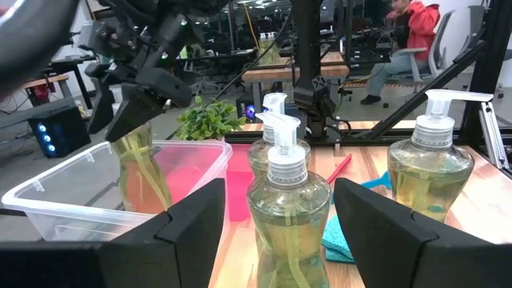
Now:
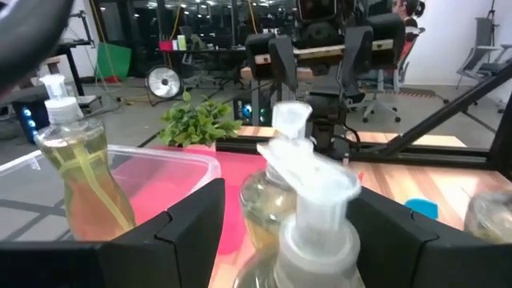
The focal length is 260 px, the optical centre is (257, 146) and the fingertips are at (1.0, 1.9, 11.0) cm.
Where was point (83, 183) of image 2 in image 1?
[135, 166]
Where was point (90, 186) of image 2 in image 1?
[140, 168]
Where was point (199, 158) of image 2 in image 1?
[215, 143]
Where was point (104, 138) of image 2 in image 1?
[150, 130]
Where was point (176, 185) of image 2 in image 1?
[199, 167]
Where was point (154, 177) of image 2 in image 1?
[180, 162]
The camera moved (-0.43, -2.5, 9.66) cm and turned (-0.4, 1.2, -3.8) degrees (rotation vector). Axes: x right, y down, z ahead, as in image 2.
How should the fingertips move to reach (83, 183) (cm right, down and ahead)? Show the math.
Same point in image 1: (135, 166)
Lens distortion: small
With the camera's turn undone = (135, 166) rotated by (0.4, -1.2, 3.8) degrees = (127, 156)
Disparity in x = 127 - 83 = 44 px
Pixels from centre = 127 - 257 = -130 px
Depth = (focal length * move right - pixels from centre * move ahead) / disparity = (260 * (-0.43) - (-130) * 9.66) / 44 = (-111.8 - (-1255.8)) / 44 = 1144 / 44 = 26.0 cm
Right of the camera: about -17.6 cm
Down from the camera: about 3.8 cm
Offset = (right, down, depth) - fingertips = (-17.6, 3.8, 26.0) - (1.0, 1.9, 11.0) = (-18.6, 1.9, 15.0) cm
Between the fingers? no
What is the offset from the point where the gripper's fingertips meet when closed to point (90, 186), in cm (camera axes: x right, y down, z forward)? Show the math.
Same point in image 1: (140, 168)
Lens distortion: small
With the camera's turn undone = (140, 168) rotated by (0.4, -1.2, 3.8) degrees = (132, 158)
Disparity in x = 132 - 90 = 42 px
Pixels from centre = 132 - 257 = -125 px
Depth = (focal length * move right - pixels from centre * move ahead) / disparity = (260 * (-0.43) - (-125) * 9.66) / 42 = (-111.8 - (-1207.5)) / 42 = 1095.7 / 42 = 26.1 cm
Right of the camera: about -16.9 cm
Down from the camera: about 4.0 cm
Offset = (right, down, depth) - fingertips = (-16.9, 4.0, 26.1) - (1.0, 1.9, 11.0) = (-17.9, 2.1, 15.1) cm
Between the fingers? no
